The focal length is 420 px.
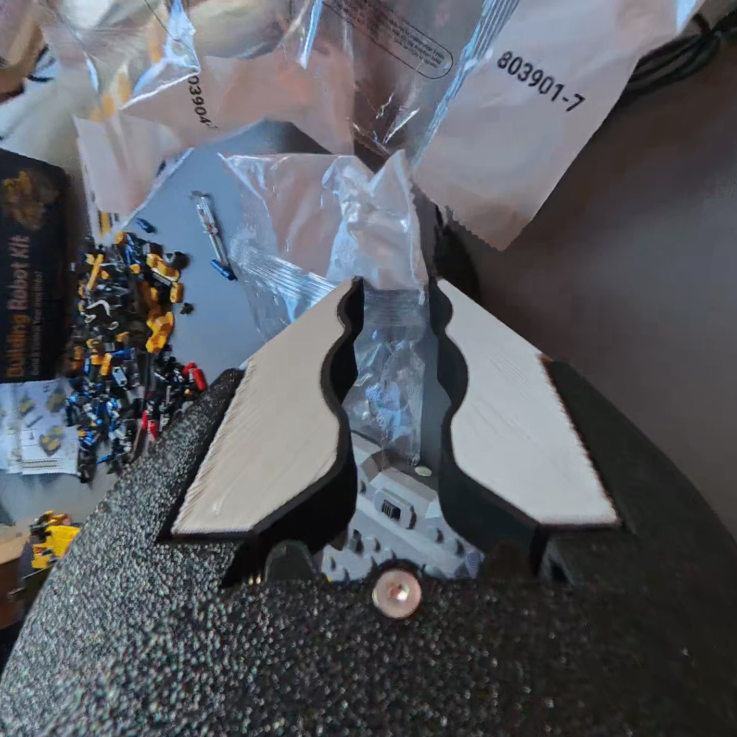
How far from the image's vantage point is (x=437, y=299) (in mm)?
124

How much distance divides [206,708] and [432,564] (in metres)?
0.118

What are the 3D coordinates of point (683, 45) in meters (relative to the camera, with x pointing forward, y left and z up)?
(0.109, -0.095, 0.098)

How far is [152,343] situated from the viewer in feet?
1.130

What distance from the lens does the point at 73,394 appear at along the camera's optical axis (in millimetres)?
469

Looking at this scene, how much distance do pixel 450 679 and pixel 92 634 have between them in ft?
0.142

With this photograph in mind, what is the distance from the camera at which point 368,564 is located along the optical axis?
17.3cm

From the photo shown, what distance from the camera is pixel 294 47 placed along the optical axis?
16.6cm

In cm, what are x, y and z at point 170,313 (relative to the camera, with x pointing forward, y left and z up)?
(33.2, 14.9, 4.6)

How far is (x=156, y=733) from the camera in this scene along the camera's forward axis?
0.154 feet

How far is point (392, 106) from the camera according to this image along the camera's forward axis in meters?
0.173

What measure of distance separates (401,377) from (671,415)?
9.5 centimetres

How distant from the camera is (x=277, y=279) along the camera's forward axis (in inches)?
6.95

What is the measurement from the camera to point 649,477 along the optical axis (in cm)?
7.0

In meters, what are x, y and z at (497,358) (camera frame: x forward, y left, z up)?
(0.096, -0.031, 0.003)

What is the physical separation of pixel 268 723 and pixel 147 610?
0.023 m
